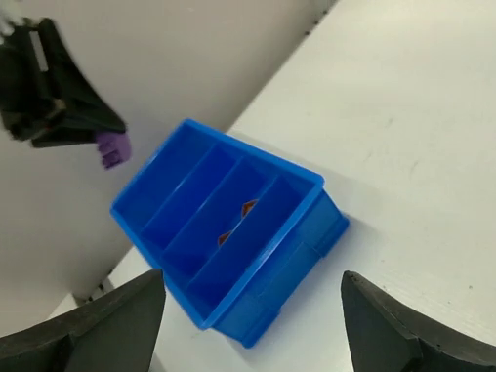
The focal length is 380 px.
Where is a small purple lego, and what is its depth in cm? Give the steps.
Location: (113, 145)
Opposite edges: (110, 132), (119, 163)
Size in the image = sqrt((119 - 110)^2 + (163 - 132)^2) = 32 px
Actual size: about 3.4 cm
Distance = focal length * actual size / size in the image = 380 * 3.4 / 32 = 40.4 cm
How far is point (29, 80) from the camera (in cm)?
33.4
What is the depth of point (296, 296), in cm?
43.8
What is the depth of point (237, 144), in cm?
50.4
